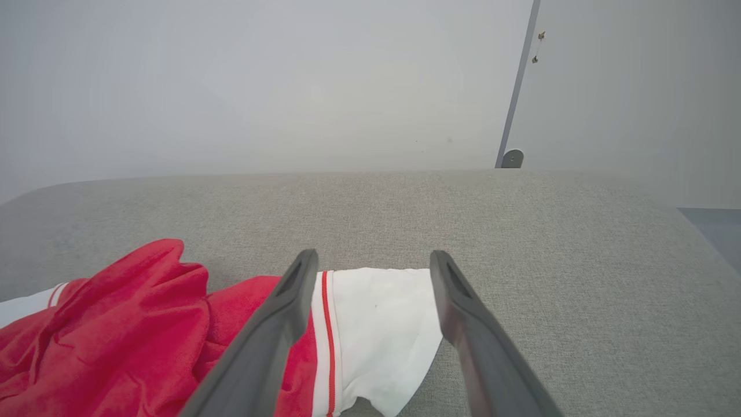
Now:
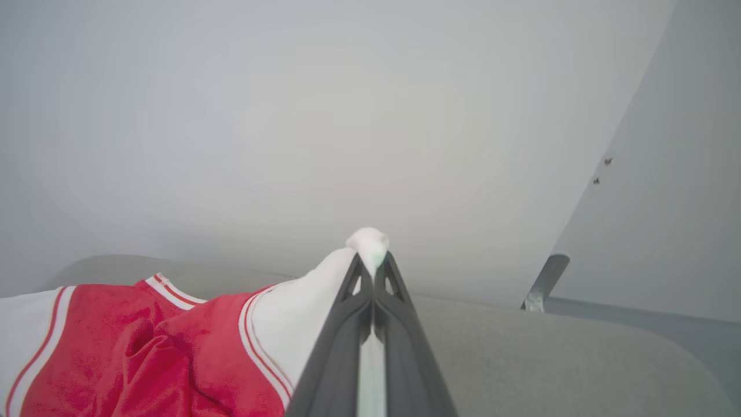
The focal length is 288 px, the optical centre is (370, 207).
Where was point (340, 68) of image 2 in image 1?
out of view
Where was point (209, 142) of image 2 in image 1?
[185, 44]
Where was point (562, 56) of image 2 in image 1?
out of view
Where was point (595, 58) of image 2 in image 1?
out of view
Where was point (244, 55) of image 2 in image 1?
out of view
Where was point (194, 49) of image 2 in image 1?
out of view
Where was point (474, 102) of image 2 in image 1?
out of view
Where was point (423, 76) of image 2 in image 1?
out of view
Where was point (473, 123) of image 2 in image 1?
out of view
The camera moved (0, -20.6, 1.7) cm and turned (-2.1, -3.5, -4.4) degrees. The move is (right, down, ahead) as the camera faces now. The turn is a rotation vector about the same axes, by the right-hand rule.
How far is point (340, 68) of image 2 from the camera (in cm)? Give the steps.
Same point in image 1: out of view, so can't triangulate
Depth by eye: about 35.7 cm
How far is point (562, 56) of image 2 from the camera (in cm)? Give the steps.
Same point in image 1: out of view, so can't triangulate
Depth by eye: about 31.3 cm
